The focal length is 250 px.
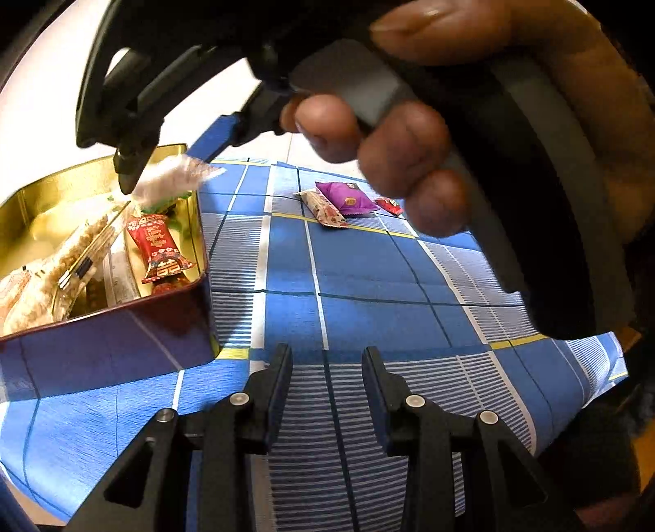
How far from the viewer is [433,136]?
1.53 inches

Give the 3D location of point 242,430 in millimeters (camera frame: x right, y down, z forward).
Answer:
(-26, 45, 66)

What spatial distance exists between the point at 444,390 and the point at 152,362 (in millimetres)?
163

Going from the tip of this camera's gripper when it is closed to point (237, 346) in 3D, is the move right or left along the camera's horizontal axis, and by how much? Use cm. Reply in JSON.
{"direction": "left", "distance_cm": 4.8}

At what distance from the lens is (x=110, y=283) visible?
0.11 metres

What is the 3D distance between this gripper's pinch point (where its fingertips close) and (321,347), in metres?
0.01

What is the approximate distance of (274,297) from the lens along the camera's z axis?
0.16 metres

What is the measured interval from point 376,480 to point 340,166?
464 mm

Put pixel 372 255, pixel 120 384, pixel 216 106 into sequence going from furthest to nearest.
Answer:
1. pixel 216 106
2. pixel 372 255
3. pixel 120 384

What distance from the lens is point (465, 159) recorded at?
0.04 metres

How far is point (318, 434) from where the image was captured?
103 mm

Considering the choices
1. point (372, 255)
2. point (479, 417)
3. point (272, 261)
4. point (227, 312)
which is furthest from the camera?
point (372, 255)

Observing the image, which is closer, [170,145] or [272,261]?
[272,261]

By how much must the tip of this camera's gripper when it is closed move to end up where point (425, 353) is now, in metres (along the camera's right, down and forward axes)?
(0.067, 0.011, 0.024)

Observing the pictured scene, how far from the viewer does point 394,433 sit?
0.218ft

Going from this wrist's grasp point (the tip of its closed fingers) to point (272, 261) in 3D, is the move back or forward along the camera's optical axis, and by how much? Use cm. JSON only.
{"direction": "forward", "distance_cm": 5.9}

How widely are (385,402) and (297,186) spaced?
0.30 m

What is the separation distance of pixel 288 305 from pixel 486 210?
133mm

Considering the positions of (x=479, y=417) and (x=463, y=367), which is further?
(x=463, y=367)

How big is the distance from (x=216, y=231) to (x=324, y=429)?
0.18 m

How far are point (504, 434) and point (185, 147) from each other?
358 millimetres

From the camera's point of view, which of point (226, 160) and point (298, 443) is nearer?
point (298, 443)

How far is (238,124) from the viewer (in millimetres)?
111

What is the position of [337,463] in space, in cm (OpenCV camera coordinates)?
(0.5, 8.0, 9.3)

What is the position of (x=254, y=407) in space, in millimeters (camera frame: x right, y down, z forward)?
(-23, 40, 74)

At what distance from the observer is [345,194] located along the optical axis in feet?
0.89

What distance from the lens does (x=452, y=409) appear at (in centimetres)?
12.5
